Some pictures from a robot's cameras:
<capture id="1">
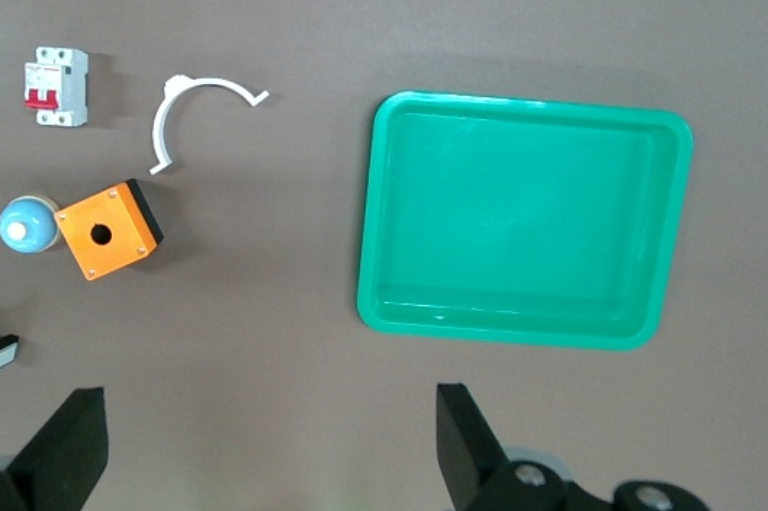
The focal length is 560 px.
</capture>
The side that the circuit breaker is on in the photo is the left.
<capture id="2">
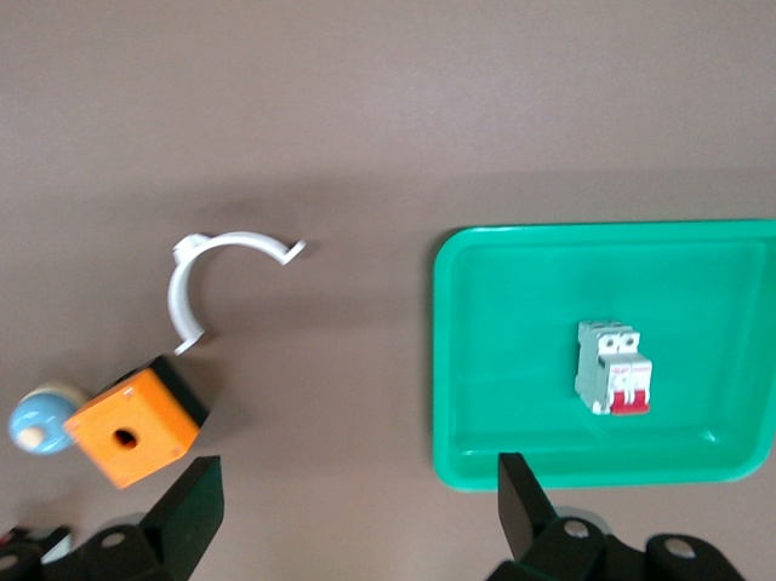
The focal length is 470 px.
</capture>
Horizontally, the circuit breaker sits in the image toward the right.
